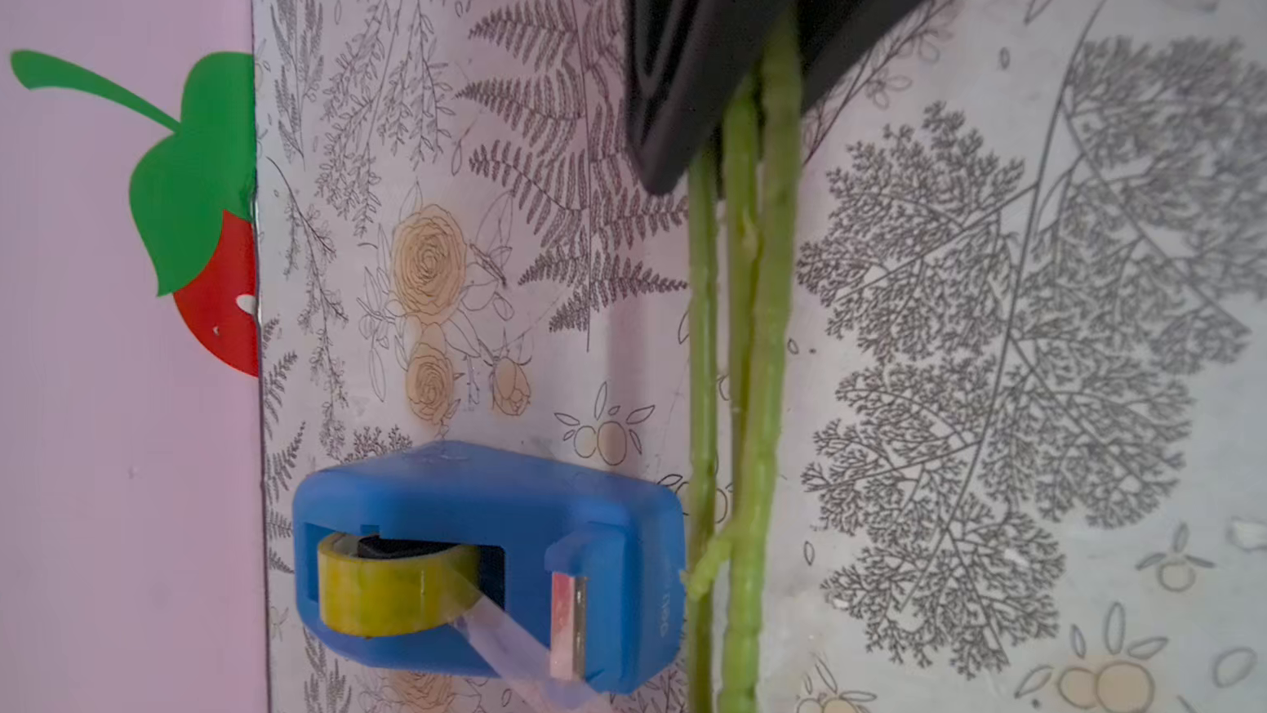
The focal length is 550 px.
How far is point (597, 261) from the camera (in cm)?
16.0
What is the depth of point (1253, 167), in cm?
9.6
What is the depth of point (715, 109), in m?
0.071
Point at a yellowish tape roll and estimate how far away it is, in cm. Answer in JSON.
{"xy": [400, 595], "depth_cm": 13.4}
